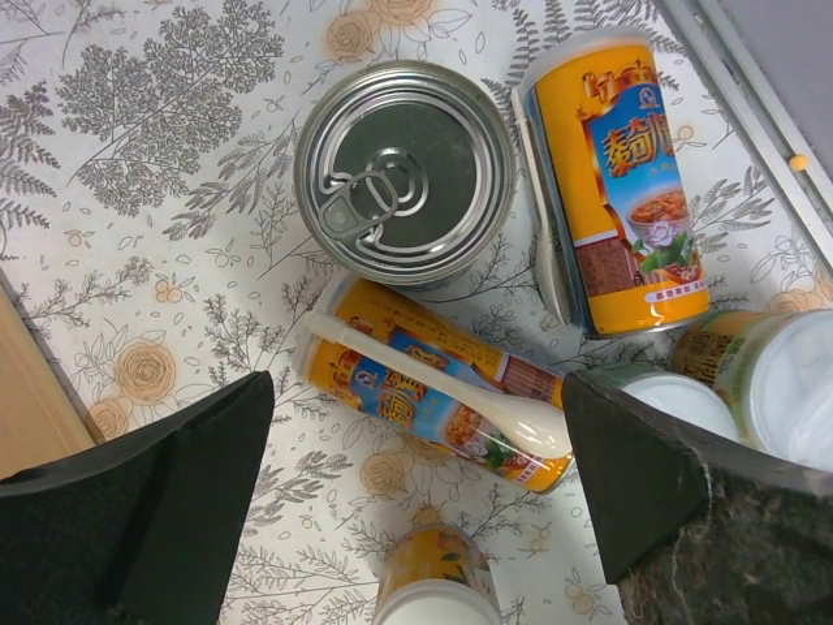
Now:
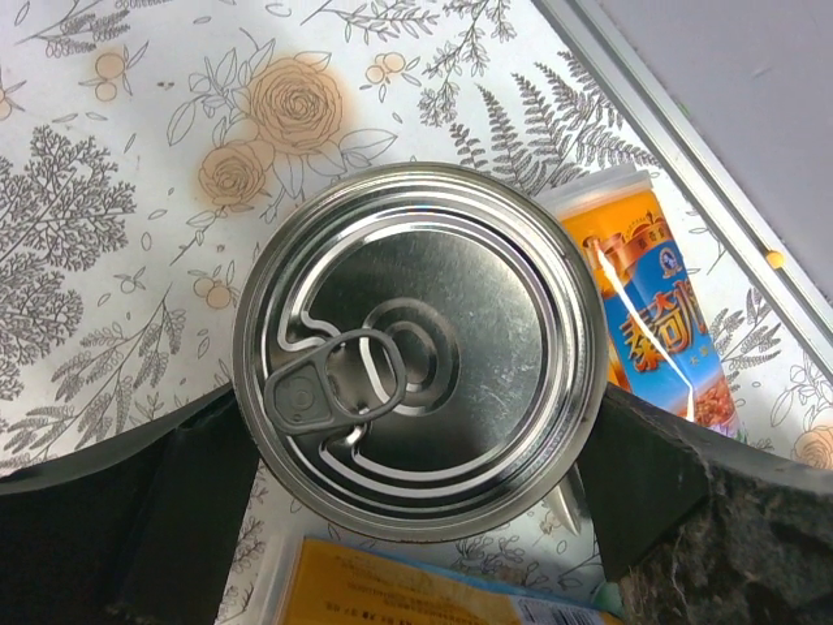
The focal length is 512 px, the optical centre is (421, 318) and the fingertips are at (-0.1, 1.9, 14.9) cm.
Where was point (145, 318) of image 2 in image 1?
[279, 130]
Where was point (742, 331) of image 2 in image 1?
[737, 200]
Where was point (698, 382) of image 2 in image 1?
[657, 187]
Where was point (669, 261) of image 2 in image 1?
[648, 97]
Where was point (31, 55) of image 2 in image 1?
out of view
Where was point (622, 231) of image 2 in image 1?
[613, 70]
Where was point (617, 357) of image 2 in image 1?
[598, 165]
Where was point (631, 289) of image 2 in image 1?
[614, 113]
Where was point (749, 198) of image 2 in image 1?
[785, 108]
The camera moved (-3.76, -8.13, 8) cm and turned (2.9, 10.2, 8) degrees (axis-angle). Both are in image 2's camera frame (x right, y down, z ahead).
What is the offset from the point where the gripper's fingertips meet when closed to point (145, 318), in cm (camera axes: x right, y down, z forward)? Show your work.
Same point in image 1: (279, 130)
Lens distortion: small
Without the rotation = (279, 130) rotated by (-2.9, -10.2, -8) degrees = (153, 176)
Parallax in y = 176 − 318 = -142 px
Pixels from centre = 176 − 318 = -142 px
Depth = (focal length × move down − pixels from centre × move ahead) ÷ parallax = (512 × (-8.13) − (-142) × 8) ÷ (-142) = (-4162.56 − (-1136)) ÷ (-142) = -3026.56 ÷ (-142) = 21.3 cm
Right of the camera = (x − centre x) × depth ÷ focal length = (145 − 421) × 21.3 ÷ 512 = -11.5 cm
Down from the camera = (y − centre y) × depth ÷ focal length = (318 − 318) × 21.3 ÷ 512 = 0.0 cm
Offset = (right, down, depth) − fingertips = (-11.5, 0.0, 21.3) − (-0.1, 1.9, 14.9) = (-11.4, -1.9, 6.4) cm
Between the fingers? no
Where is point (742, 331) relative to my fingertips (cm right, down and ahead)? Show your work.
Same point in image 1: (737, 200)
Lens distortion: small
Without the rotation = (737, 200) rotated by (-2.9, -10.2, -8) degrees = (605, 203)
Parallax in x = 605 − 742 = -137 px
Pixels from centre = 605 − 421 = 184 px
Depth = (focal length × move right − pixels from centre × move ahead) ÷ parallax = (512 × (-3.76) − 184 × 8) ÷ (-137) = (-1925.12 − 1472) ÷ (-137) = -3397.12 ÷ (-137) = 24.8 cm
Right of the camera ≈ 15.8 cm
Down from the camera ≈ 0.6 cm
Offset = (right, down, depth) − fingertips = (15.8, 0.6, 24.8) − (-0.1, 1.9, 14.9) = (15.9, -1.3, 9.9) cm
Between the fingers? no
